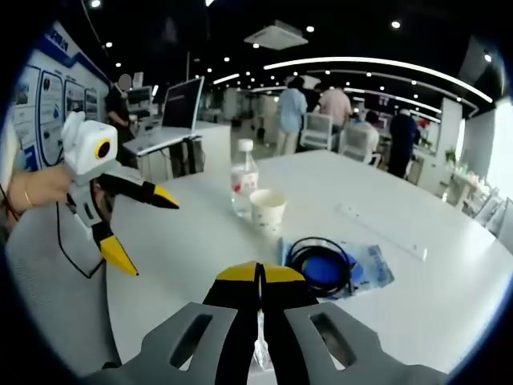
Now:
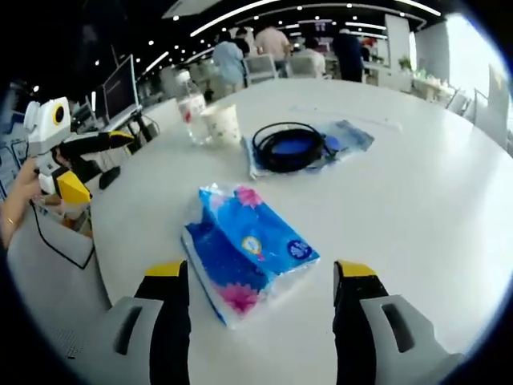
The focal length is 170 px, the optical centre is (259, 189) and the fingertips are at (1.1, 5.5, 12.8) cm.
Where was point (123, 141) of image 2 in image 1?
[166, 204]
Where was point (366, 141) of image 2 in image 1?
[387, 279]
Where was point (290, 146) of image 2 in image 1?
[320, 268]
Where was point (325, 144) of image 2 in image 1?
[349, 280]
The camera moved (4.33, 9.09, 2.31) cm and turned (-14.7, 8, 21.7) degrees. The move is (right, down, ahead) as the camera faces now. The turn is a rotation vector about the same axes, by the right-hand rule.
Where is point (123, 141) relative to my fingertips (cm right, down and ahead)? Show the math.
Same point in image 1: (166, 204)
Lens distortion: too large to triangulate
Depth ≈ 18.3 cm
Right of the camera ≈ -20.2 cm
Down from the camera ≈ -7.1 cm
Offset = (right, down, depth) − fingertips = (-20.2, -7.1, 18.3) − (1.1, 5.5, 12.8) = (-21.3, -12.6, 5.5) cm
Would the fingertips close on that exact spot? no
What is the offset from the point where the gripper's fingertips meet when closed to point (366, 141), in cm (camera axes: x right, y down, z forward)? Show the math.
Same point in image 1: (387, 279)
Lens distortion: too large to triangulate
Depth ≈ 23.1 cm
Right of the camera ≈ 17.5 cm
Down from the camera ≈ -7.8 cm
Offset = (right, down, depth) − fingertips = (17.5, -7.8, 23.1) − (1.1, 5.5, 12.8) = (16.4, -13.3, 10.3) cm
Would the fingertips close on that exact spot? no
